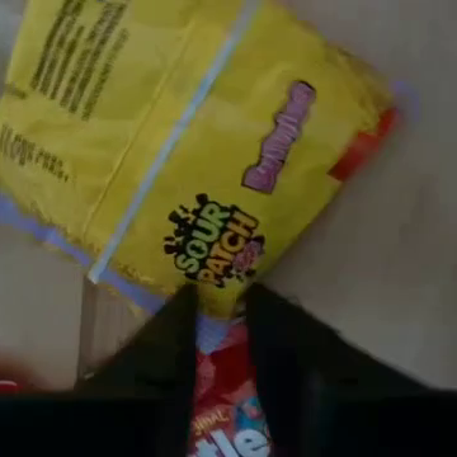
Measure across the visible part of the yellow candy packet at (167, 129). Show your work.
Physical size: about 7.4 cm
Endpoints: (19, 33), (309, 223)
Apparent size = sqrt((309 - 19)^2 + (223 - 33)^2) = 347 px
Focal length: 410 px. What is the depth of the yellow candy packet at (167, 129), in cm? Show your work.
Depth = focal length * physical size / apparent size = 410 * 7.4 / 347 = 8.7 cm
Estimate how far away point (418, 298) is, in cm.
10.4
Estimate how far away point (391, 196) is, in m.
0.10
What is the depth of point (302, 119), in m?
0.08
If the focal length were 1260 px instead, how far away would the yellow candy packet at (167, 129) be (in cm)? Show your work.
Depth = focal length * physical size / apparent size = 1260 * 7.4 / 347 = 26.9 cm
